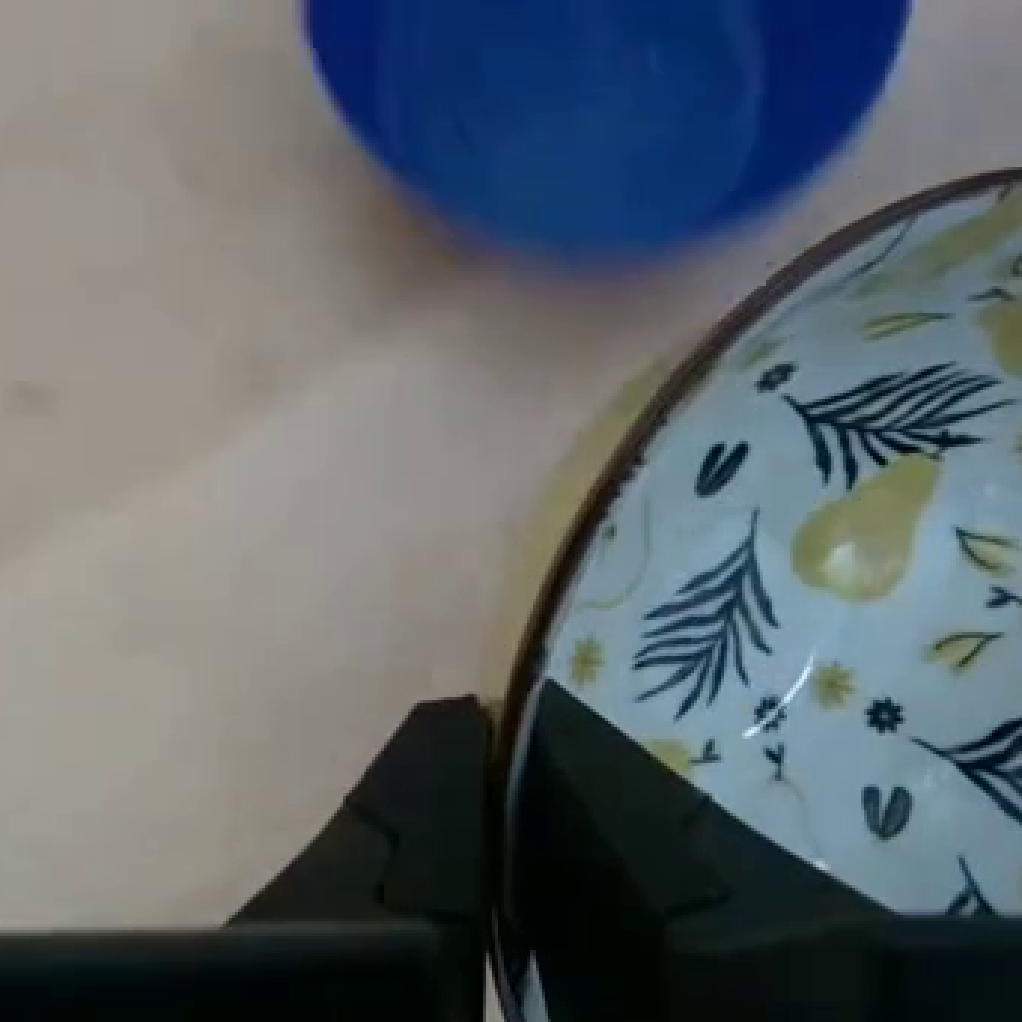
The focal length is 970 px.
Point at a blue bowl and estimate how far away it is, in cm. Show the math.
Location: (594, 123)
Endpoints: (356, 131), (850, 131)
Size in pixels = 850 - 356 = 494 px
Physical size ~ 10.9 cm
Distance from the camera = focal length * physical size / size in pixels = 970 * 10.9 / 494 = 21.4 cm
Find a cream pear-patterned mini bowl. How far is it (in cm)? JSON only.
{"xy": [943, 585], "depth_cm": 14.2}
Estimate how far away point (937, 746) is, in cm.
14.2
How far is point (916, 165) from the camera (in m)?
0.233
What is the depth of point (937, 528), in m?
0.141
